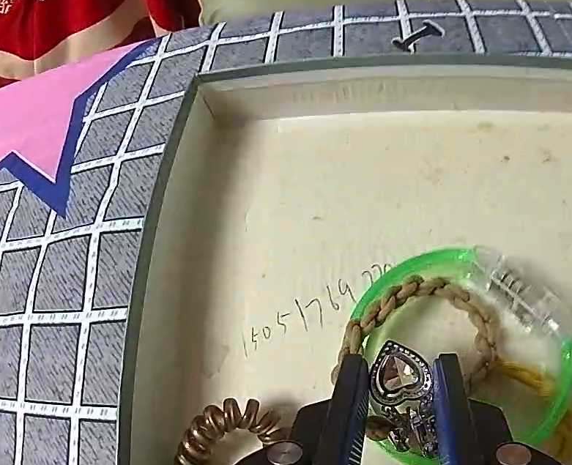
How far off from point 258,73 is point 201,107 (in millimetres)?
30

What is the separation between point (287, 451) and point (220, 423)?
2.66 inches

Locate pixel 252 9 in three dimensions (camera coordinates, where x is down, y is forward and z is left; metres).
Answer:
(-0.209, 0.394, 0.042)

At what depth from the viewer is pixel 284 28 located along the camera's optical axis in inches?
10.01

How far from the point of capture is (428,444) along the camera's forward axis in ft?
0.353

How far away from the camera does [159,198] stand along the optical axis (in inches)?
6.66

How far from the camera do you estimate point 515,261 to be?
153 millimetres

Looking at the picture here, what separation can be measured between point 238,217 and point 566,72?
0.511 feet

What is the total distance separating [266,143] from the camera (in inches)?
8.08

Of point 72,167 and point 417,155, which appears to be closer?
point 417,155

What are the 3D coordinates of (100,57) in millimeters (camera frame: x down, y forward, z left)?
(-123, 290, 140)

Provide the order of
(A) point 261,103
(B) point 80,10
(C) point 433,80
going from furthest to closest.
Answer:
(B) point 80,10
(A) point 261,103
(C) point 433,80

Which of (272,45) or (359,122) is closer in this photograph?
(359,122)

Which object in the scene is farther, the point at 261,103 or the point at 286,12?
the point at 286,12

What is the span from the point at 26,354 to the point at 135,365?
0.305 feet

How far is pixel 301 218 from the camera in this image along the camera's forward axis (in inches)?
7.18

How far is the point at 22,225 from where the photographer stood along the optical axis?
8.97 inches

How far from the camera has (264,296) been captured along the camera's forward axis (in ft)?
0.556

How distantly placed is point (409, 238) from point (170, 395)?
0.107 m

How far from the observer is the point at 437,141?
0.611 ft

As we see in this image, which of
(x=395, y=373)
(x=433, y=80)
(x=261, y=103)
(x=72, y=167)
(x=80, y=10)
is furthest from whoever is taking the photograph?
(x=80, y=10)

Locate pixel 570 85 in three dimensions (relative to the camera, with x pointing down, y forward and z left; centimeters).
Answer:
(-6.9, 16.6, -12.3)

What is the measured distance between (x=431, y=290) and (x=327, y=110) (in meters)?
0.101
